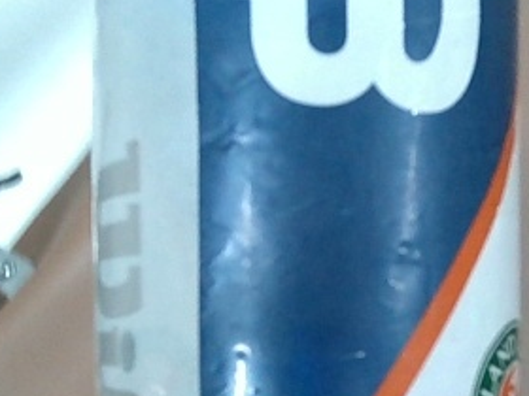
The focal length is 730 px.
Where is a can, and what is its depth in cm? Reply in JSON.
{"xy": [308, 155], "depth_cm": 9.1}
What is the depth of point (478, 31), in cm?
9.8
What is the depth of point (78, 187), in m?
0.432
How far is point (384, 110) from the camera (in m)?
0.092
